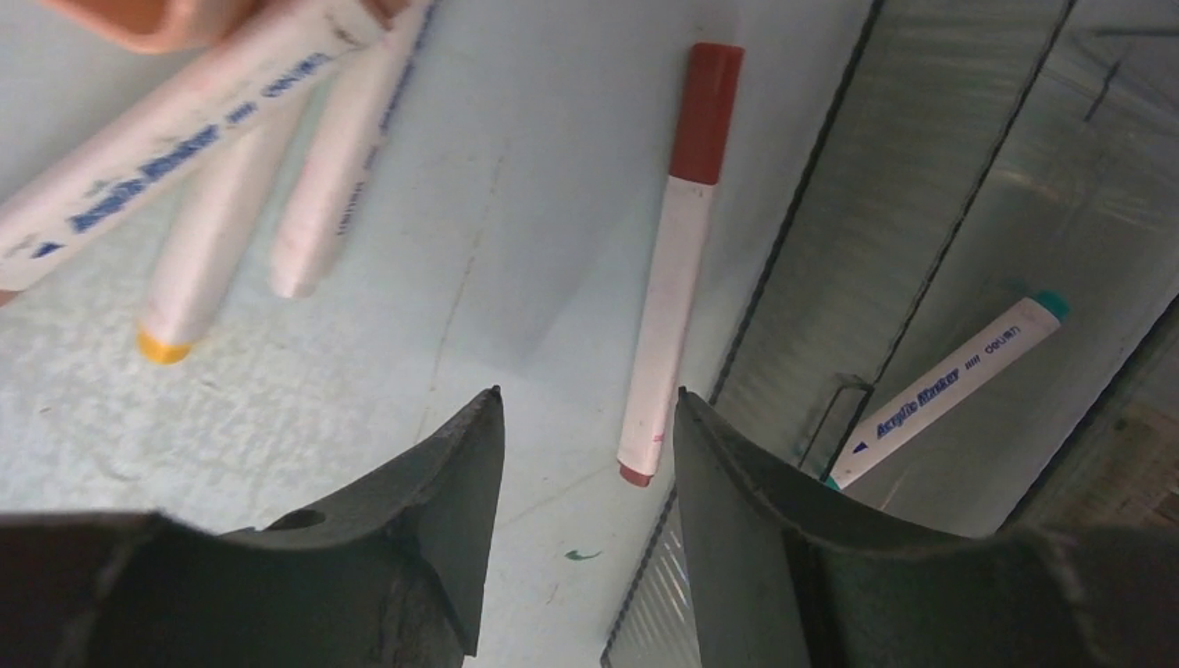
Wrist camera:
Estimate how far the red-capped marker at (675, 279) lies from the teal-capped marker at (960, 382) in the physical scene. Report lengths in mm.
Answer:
Around 108 millimetres.
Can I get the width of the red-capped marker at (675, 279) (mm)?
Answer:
Around 12 millimetres.
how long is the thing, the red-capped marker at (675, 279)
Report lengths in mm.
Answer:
Around 124 millimetres.
